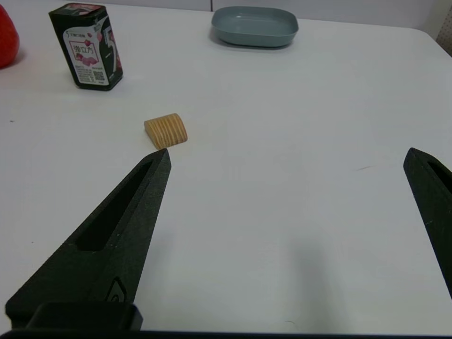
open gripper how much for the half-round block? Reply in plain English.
Width-wise, the half-round block comes in at 1.3 in.
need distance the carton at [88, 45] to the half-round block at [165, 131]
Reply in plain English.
The 3D distance between the carton and the half-round block comes to 5.2 in.
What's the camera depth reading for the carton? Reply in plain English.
The carton is at a depth of 12.2 in.
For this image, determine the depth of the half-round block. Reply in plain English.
The range from the camera to the half-round block is 10.9 in.
